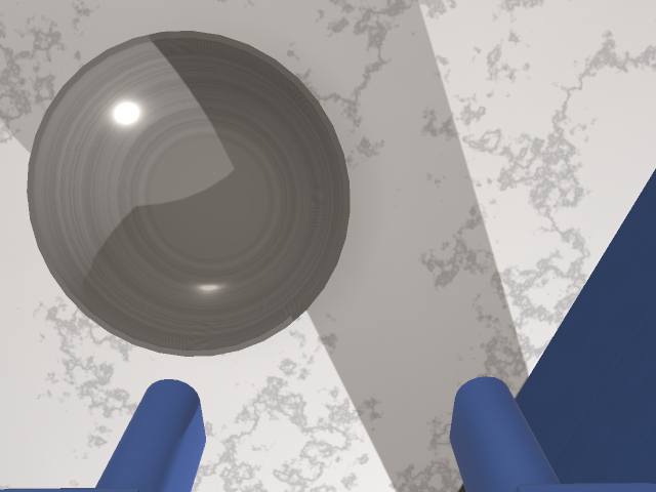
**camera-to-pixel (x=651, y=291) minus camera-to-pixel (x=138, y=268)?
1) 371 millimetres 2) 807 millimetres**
1

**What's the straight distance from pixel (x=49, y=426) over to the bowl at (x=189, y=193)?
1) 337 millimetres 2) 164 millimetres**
2

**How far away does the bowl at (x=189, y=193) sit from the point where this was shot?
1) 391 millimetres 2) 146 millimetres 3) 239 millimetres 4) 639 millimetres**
3

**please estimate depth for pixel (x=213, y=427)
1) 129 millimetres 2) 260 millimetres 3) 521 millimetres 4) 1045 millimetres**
2

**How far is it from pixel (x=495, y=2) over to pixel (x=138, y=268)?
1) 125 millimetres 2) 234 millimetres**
2

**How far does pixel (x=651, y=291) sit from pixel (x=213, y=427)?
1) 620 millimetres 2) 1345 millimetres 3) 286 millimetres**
1

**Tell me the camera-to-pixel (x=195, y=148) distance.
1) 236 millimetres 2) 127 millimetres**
1

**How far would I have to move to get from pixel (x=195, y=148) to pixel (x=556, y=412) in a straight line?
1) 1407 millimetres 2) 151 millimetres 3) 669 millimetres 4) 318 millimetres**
3

